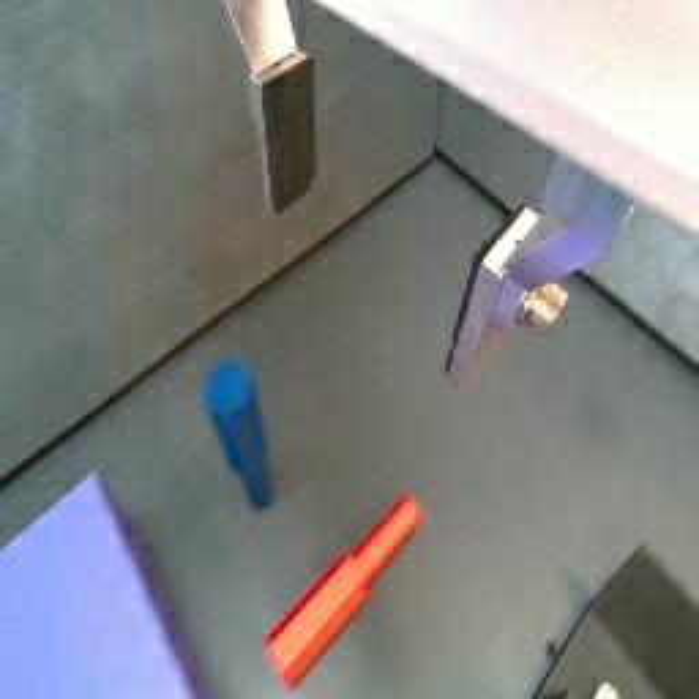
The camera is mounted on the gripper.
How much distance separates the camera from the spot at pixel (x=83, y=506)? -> approximately 8.4 inches
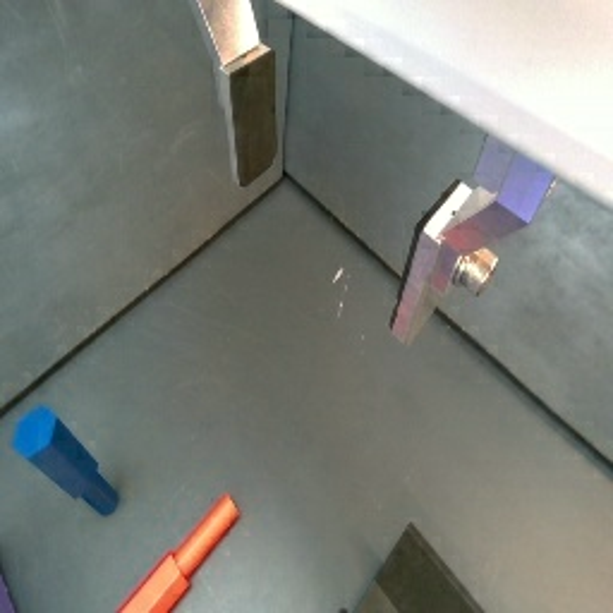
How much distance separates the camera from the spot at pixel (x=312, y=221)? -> approximately 16.3 inches
